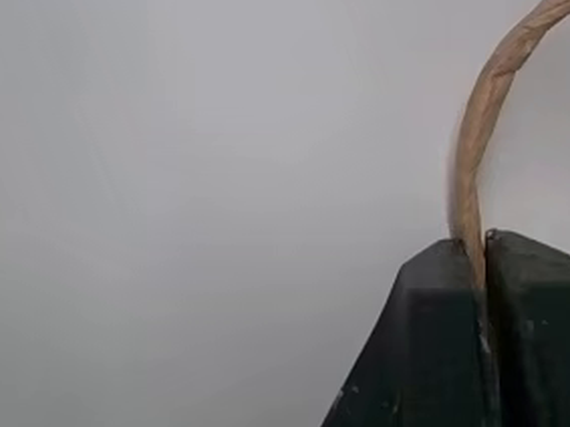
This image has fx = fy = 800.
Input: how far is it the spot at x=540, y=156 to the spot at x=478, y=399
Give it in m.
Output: 0.049 m
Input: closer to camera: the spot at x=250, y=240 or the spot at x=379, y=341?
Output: the spot at x=379, y=341
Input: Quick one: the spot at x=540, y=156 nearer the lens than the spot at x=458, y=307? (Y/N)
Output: N
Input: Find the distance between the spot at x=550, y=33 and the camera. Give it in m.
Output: 0.109 m
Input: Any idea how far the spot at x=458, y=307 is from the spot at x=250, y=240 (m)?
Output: 0.041 m
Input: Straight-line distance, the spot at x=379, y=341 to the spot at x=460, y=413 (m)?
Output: 0.014 m
